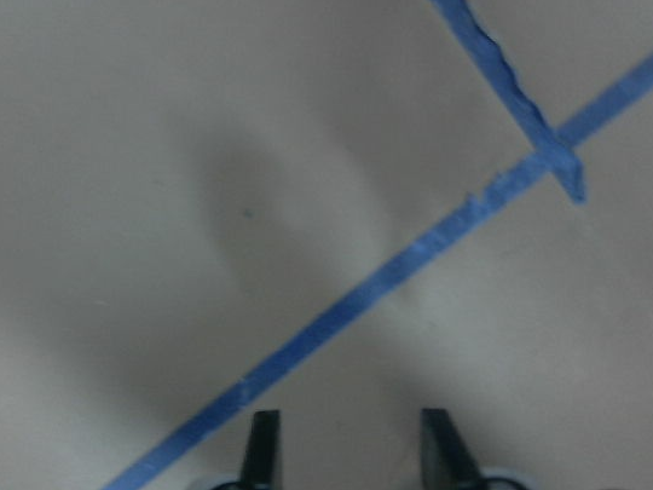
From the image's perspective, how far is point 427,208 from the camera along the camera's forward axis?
19.6cm

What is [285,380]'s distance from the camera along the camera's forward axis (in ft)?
0.684

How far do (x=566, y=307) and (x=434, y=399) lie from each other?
5.9 centimetres

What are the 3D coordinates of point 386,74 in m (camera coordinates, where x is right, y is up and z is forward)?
(0.019, 0.056, 0.183)

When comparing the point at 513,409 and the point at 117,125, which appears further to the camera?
the point at 513,409

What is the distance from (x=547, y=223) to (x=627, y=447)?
0.100 meters

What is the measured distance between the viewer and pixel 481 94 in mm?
187

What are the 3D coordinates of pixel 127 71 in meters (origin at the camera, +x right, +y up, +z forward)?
(-0.064, 0.056, 0.178)

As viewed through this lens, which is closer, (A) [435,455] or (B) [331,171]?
(A) [435,455]

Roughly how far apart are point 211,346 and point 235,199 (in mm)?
55

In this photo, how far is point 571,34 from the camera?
0.184m

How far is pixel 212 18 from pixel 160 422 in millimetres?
145

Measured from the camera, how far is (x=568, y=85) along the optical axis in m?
0.188

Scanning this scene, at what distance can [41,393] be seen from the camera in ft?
0.667

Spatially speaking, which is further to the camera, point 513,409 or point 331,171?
point 513,409

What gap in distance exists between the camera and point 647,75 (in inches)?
7.45

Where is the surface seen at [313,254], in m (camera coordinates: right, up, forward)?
(-0.005, -0.003, 0.197)

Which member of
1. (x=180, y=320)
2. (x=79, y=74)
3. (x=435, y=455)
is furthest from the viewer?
(x=180, y=320)

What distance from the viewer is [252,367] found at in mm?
206

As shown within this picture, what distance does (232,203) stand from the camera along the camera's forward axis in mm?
190

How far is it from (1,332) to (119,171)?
0.074 m

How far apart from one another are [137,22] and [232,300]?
97 millimetres

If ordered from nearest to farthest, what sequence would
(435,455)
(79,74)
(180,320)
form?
(435,455), (79,74), (180,320)
